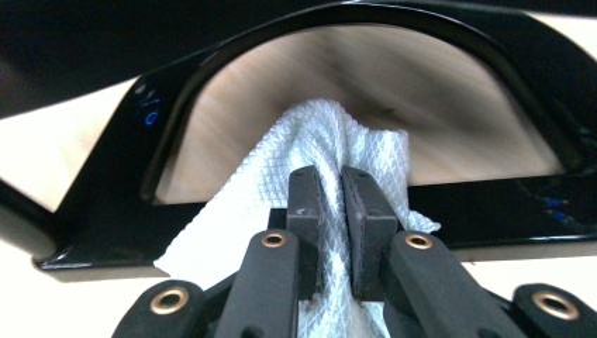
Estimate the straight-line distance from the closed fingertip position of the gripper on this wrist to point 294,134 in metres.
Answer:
0.023

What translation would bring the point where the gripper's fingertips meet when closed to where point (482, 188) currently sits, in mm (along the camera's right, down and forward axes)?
(69, 2, 17)

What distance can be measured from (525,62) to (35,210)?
9.61 inches

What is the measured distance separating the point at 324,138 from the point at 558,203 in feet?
0.314

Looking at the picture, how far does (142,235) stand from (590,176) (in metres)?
0.188

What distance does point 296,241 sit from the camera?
68 mm

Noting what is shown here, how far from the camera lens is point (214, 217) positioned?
0.322 feet

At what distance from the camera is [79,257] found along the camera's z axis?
12.9 centimetres

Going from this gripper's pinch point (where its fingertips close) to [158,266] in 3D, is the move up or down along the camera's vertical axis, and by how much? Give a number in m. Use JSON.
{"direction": "down", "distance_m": 0.026}

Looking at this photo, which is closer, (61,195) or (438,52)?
(61,195)

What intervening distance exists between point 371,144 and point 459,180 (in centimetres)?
5.1

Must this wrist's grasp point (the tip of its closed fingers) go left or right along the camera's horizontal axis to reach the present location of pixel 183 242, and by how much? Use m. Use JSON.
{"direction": "left", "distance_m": 0.046}

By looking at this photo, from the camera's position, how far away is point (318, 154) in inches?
4.19

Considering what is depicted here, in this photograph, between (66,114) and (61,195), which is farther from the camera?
(66,114)

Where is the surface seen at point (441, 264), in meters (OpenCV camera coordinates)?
(0.028, 0.019, 0.060)

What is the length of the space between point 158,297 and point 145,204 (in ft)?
0.317

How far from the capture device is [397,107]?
0.562 feet

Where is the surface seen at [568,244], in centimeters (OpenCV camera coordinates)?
(9.8, 2.8, 11.1)

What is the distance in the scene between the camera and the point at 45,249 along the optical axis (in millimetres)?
129

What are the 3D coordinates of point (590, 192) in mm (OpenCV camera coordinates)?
(115, 9, 120)

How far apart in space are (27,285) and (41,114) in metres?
0.139

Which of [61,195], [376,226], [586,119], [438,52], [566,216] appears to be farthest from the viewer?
[438,52]

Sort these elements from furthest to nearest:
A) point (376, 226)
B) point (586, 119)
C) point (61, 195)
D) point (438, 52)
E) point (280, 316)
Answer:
point (438, 52) > point (61, 195) > point (586, 119) > point (376, 226) > point (280, 316)

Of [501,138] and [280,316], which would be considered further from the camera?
[501,138]

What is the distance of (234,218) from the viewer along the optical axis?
99mm

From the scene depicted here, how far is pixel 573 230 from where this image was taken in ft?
0.367

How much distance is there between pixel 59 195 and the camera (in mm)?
166
